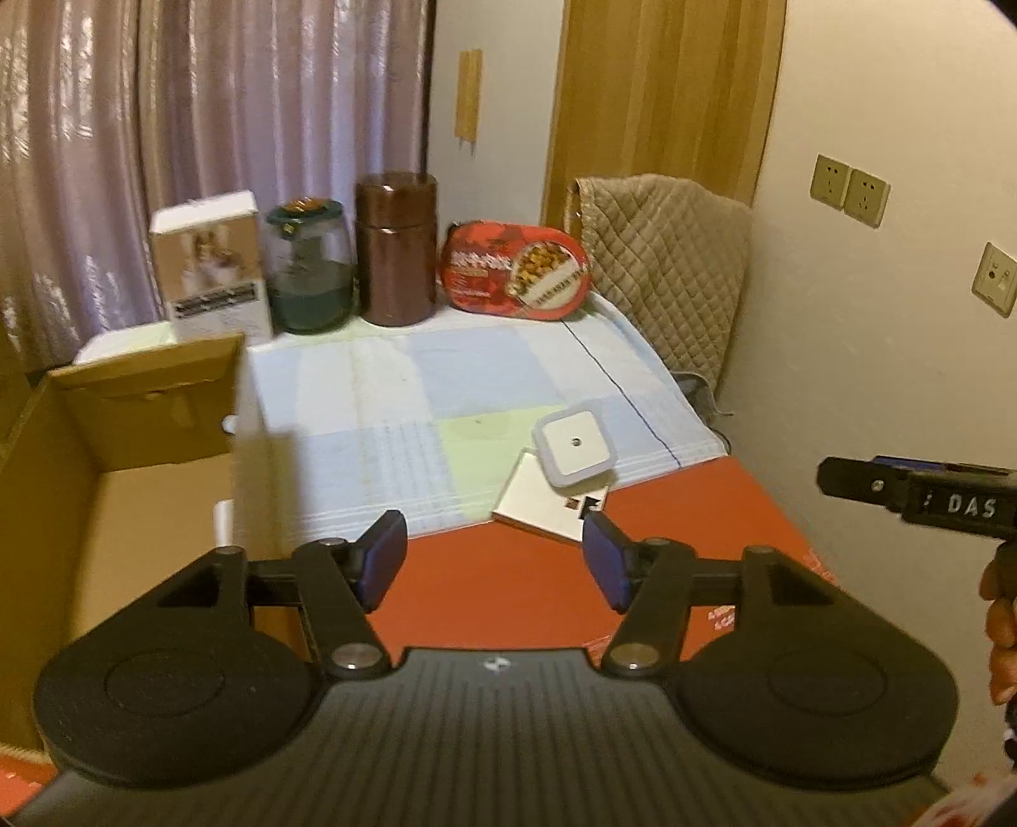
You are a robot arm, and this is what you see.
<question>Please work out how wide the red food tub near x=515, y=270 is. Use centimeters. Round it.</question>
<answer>13 centimeters</answer>
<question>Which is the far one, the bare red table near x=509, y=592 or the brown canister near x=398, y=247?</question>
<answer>the brown canister</answer>
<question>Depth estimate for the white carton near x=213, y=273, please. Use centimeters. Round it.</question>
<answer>47 centimeters</answer>
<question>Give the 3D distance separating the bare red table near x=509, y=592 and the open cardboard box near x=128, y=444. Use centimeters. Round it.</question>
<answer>38 centimeters</answer>
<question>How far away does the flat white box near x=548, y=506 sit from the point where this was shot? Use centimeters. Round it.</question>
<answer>40 centimeters</answer>
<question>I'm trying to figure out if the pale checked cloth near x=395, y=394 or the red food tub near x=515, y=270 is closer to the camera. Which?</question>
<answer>the pale checked cloth</answer>
